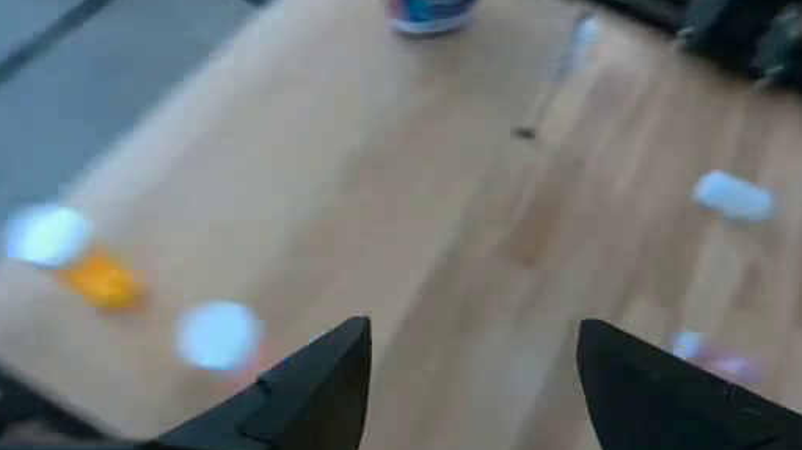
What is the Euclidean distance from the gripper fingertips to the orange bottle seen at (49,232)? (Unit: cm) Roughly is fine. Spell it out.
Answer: nineteen centimetres
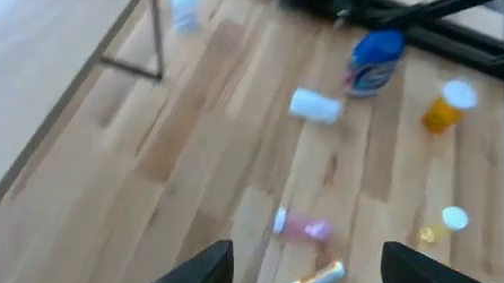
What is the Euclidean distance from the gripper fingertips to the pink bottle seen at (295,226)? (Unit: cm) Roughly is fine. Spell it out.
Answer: thirty-two centimetres
